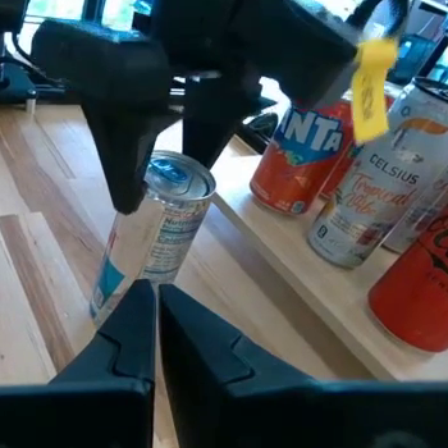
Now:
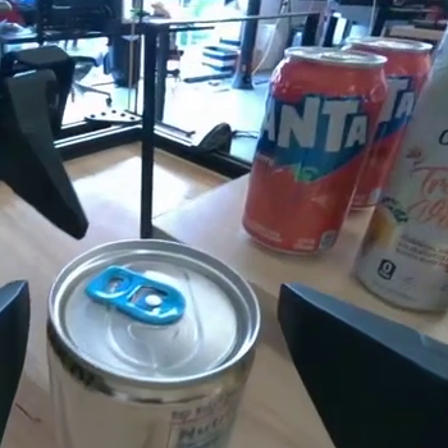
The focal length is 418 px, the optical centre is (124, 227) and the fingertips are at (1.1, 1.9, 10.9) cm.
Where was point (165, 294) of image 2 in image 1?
[180, 174]
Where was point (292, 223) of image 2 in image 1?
[278, 189]
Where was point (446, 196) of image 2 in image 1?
[364, 193]
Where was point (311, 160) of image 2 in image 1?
[300, 151]
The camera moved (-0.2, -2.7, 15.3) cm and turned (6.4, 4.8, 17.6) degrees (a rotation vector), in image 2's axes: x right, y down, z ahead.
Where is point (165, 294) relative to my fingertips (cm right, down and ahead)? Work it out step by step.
Match in image 1: (180, 174)
Lens distortion: small
Without the rotation = (180, 174) rotated by (-6.4, -4.8, -17.6) degrees = (134, 212)
Shift in y = 212 − 294 = -82 px
Pixels from centre = 212 − 227 = -15 px
Depth = (focal length × move down − pixels from centre × move ahead) / shift = (418 × (-2.7) − (-15) × 15.3) / (-82) = (-1128.6 − (-229.5)) / (-82) = -899.1 / (-82) = 11.0 cm
Right of the camera = (x − centre x) × depth / focal length = (165 − 124) × 11.0 / 418 = 1.1 cm
Down from the camera = (y − centre y) × depth / focal length = (294 − 227) × 11.0 / 418 = 1.8 cm
Offset = (right, down, depth) − fingertips = (1.1, 1.8, 11.0) − (1.1, 1.9, 10.9) = (0.0, -0.1, 0.1) cm
Would the fingertips close on that exact spot? yes
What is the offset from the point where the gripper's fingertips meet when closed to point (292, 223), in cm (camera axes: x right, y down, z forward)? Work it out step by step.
Match in image 1: (278, 189)
Lens distortion: small
Without the rotation = (278, 189) rotated by (-6.4, -4.8, -17.6) degrees = (228, 198)
Shift in x = 228 − 292 = -64 px
Pixels from centre = 228 − 124 = 104 px
Depth = (focal length × move right − pixels from centre × move ahead) / shift = (418 × (-0.2) − 104 × 15.3) / (-64) = (-83.6 − 1591.2) / (-64) = -1674.8 / (-64) = 26.2 cm
Right of the camera = (x − centre x) × depth / focal length = (292 − 124) × 26.2 / 418 = 10.5 cm
Down from the camera = (y − centre y) × depth / focal length = (223 − 227) × 26.2 / 418 = -0.3 cm
Offset = (right, down, depth) − fingertips = (10.5, -0.3, 26.2) − (1.1, 1.9, 10.9) = (9.4, -2.2, 15.3) cm
Would the fingertips close on that exact spot? no
